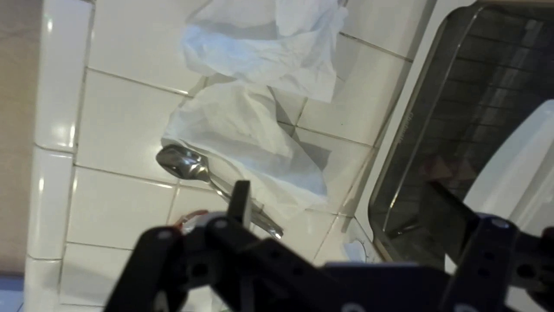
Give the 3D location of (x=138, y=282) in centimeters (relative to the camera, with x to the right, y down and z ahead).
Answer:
(-3.8, 3.4, 8.5)

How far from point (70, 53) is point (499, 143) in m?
0.46

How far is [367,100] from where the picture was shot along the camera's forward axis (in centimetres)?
37.9

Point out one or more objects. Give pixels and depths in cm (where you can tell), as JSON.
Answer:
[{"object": "handle", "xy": [217, 188], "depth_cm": 38.9}, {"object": "door window", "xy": [480, 82]}]

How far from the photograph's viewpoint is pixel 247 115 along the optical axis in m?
0.35

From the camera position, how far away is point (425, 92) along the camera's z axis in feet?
1.06

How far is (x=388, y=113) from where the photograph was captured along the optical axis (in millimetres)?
392

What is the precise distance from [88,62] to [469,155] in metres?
0.41

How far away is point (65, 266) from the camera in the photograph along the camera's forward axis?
40.7cm

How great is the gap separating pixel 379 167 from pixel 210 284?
30.6 cm

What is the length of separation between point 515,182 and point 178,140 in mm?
292

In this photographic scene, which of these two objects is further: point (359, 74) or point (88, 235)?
point (88, 235)

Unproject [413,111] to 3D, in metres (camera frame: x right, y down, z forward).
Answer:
(0.144, -0.048, 0.336)

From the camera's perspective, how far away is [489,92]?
34.4 centimetres

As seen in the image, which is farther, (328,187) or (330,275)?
(328,187)

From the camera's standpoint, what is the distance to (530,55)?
0.32 m

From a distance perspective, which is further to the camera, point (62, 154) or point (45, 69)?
point (62, 154)

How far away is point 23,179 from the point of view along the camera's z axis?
4.258ft
